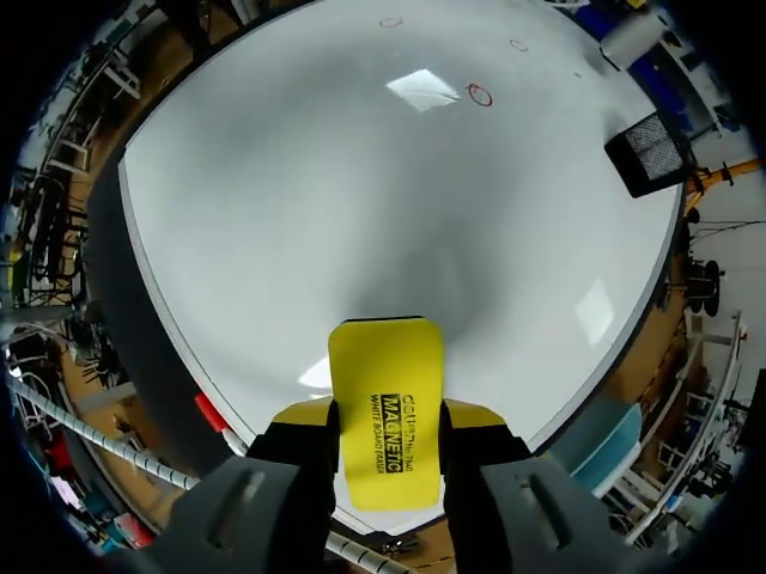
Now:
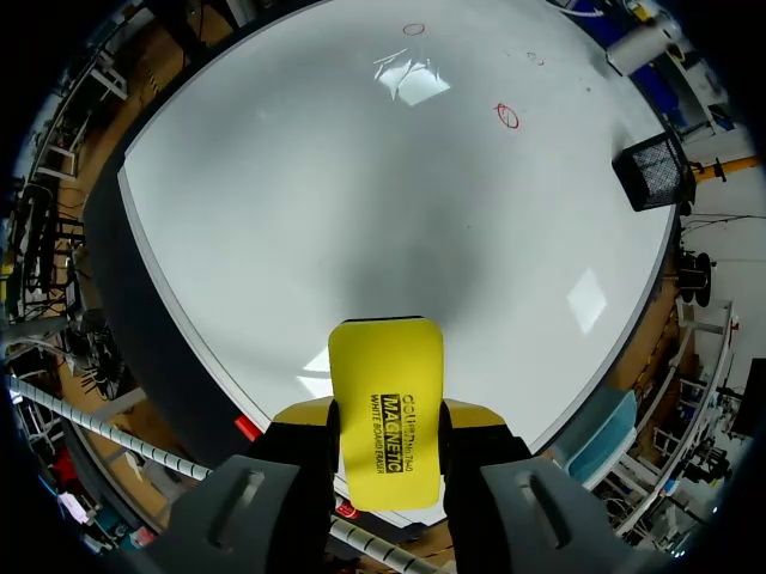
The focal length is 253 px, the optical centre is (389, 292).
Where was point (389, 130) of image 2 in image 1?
[352, 113]
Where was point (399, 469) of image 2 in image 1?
moved
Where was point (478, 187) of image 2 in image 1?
[441, 162]
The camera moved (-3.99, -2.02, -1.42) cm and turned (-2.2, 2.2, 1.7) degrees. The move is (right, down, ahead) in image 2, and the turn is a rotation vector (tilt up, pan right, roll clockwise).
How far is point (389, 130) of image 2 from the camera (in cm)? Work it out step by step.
Match in image 1: (352, 113)
Lens distortion: too large to triangulate
Estimated depth: about 17.0 cm
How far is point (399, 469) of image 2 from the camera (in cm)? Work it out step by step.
Match in image 1: it moved, so can't triangulate
Estimated depth: about 9.1 cm
